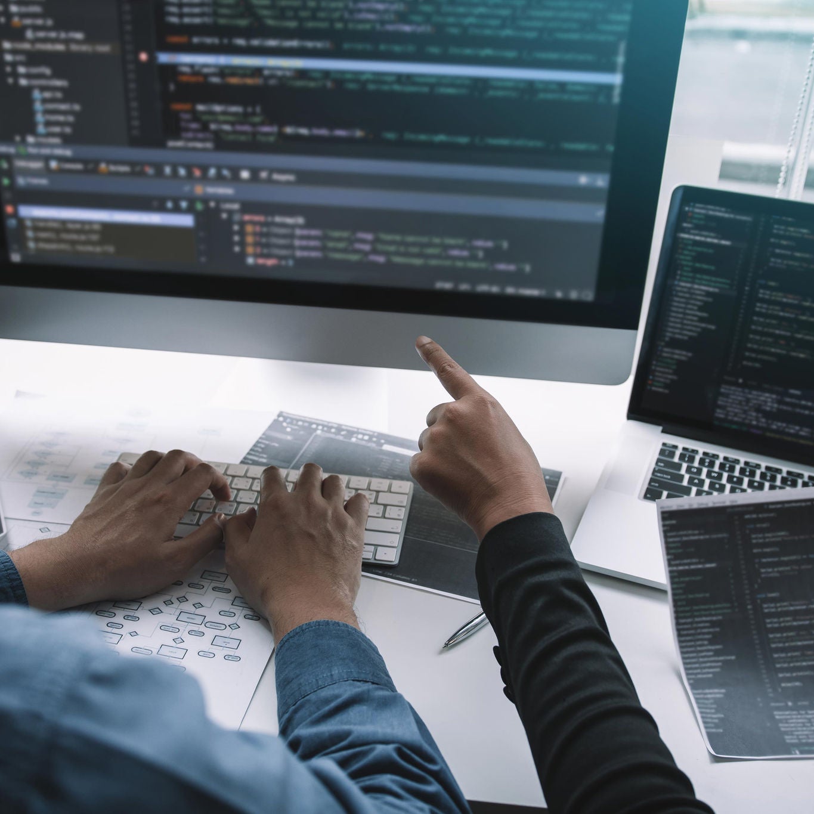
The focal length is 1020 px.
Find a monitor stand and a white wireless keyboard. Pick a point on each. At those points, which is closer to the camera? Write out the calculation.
Monitor stand: at (309, 390), depth: about 109.3 cm
White wireless keyboard: at (373, 487), depth: about 91.8 cm
Compare the depths: 91.8 < 109.3
Closer to the camera: white wireless keyboard
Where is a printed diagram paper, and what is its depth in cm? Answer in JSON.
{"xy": [93, 440], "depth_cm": 100.1}
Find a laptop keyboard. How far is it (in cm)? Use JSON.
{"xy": [719, 475], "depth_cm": 93.6}
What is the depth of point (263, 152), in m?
0.862
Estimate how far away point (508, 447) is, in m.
0.825
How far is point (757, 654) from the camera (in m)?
0.754
